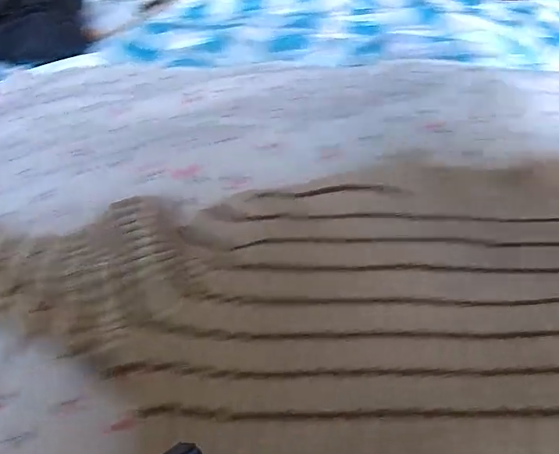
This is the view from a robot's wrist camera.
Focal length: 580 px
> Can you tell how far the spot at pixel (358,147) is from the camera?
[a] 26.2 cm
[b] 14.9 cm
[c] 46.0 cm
[c] 46.0 cm
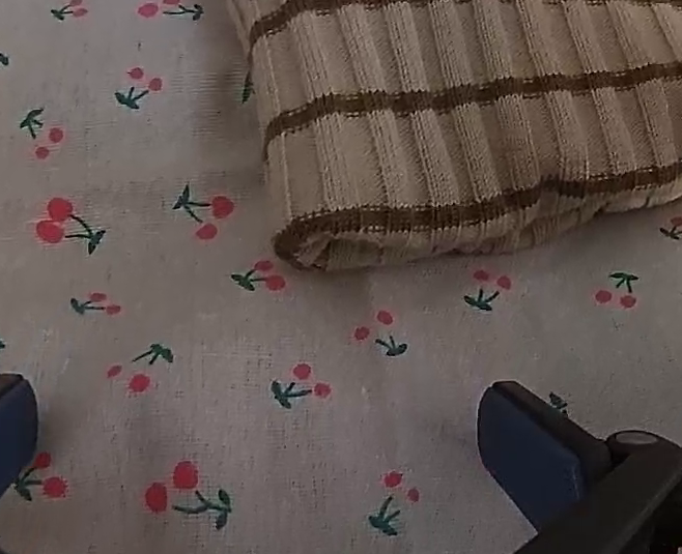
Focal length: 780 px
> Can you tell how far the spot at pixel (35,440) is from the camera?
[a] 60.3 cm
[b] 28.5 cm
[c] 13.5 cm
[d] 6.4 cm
[c] 13.5 cm
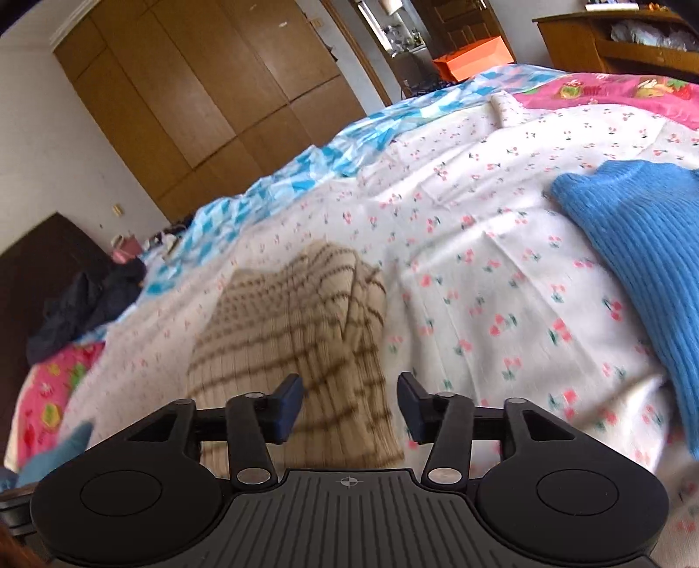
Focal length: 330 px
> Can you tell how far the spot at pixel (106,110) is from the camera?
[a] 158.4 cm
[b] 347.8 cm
[a] 158.4 cm
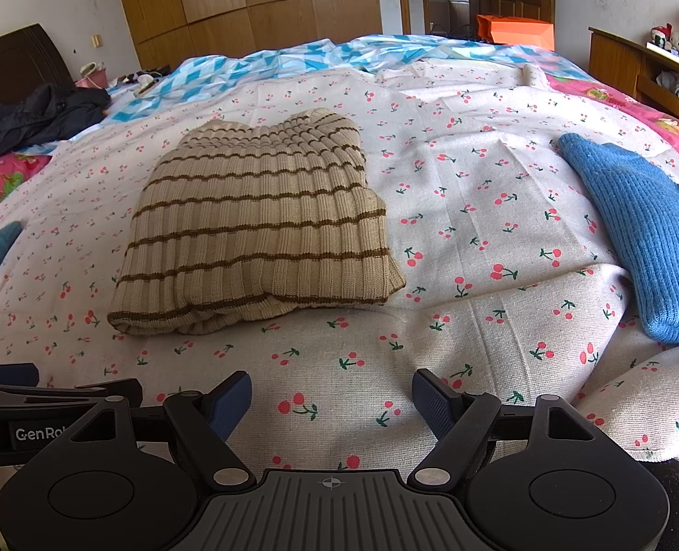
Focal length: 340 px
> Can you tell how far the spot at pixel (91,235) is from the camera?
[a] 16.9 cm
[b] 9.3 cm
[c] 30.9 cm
[c] 30.9 cm
